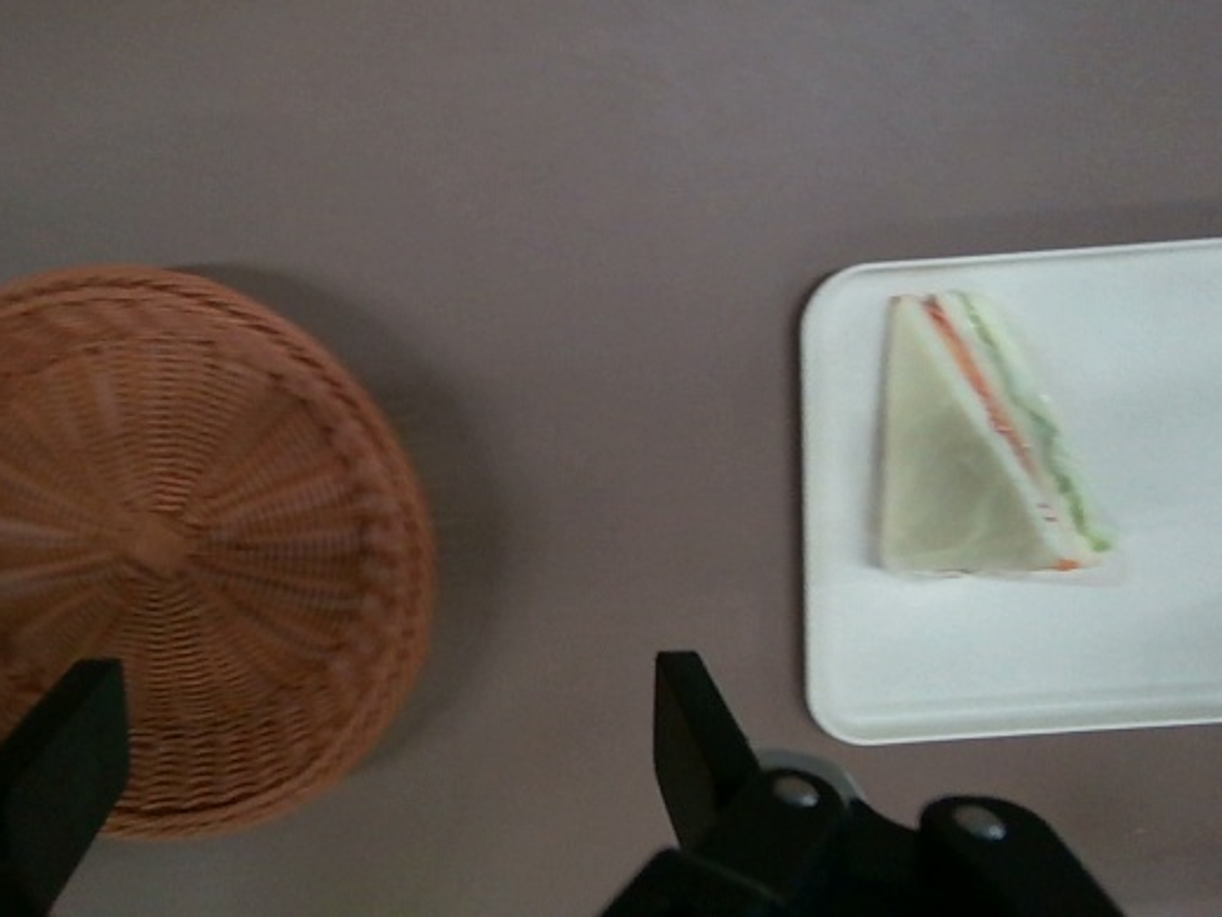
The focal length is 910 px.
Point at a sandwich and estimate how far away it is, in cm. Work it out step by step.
Position in the image: (974, 443)
Endpoints: (996, 311), (996, 574)
Apparent size = 574 − 311 = 263 px
Actual size ≈ 14.2 cm
Depth = focal length × actual size / apparent size = 910 × 14.2 / 263 = 49.1 cm
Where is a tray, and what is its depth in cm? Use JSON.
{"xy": [1063, 668], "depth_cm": 49.8}
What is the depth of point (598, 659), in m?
0.50
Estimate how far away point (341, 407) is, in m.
0.42
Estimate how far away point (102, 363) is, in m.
0.46
